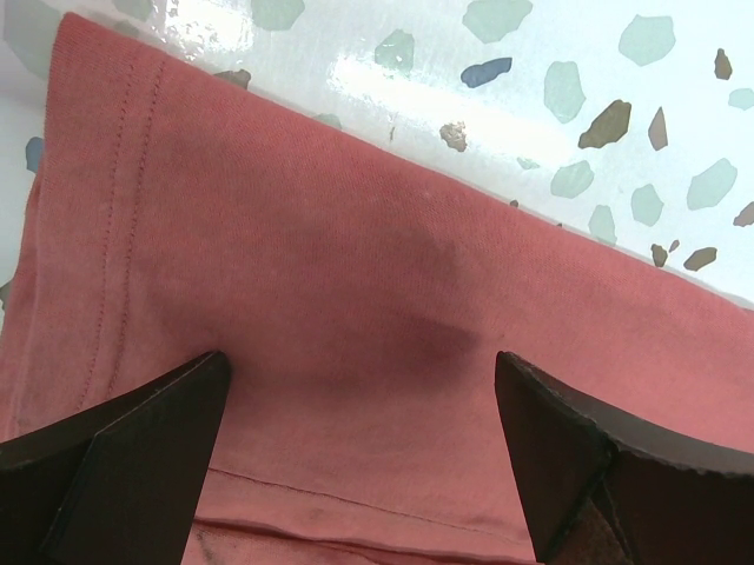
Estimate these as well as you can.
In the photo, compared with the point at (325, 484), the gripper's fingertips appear higher.
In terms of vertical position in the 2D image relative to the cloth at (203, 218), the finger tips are further down.
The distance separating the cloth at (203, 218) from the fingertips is 6.4 cm.
